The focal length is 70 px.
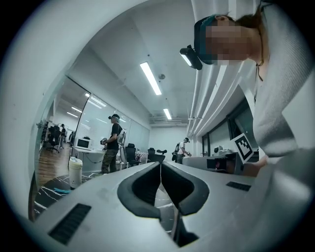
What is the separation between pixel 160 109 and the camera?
4.379 m

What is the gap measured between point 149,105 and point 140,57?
2565 mm

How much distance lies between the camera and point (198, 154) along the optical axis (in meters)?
3.438

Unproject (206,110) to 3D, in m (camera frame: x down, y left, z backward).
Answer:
(-0.414, -1.254, -1.787)

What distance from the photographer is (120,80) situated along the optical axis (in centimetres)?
249.0

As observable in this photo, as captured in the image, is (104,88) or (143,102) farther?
(143,102)

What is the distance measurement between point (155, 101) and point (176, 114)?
67.23 inches

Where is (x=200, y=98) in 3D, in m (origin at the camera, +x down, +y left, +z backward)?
(-1.073, -1.648, -2.615)

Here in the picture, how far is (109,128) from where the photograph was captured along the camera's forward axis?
7.819 feet

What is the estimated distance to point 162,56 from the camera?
5.261 feet

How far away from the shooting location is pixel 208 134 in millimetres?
2740

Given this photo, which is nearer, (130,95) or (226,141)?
(226,141)

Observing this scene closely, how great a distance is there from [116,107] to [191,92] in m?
3.083

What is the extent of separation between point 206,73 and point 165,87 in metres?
1.549

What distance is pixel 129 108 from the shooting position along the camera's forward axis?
335.0 centimetres

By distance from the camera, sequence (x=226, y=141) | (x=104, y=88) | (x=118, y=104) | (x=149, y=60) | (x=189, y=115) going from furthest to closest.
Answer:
(x=189, y=115) > (x=118, y=104) > (x=104, y=88) > (x=149, y=60) > (x=226, y=141)

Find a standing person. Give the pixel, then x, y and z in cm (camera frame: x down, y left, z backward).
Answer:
[114, 143], at (37.7, 99.5, -148.0)

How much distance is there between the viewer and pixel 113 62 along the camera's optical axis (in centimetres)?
170.5
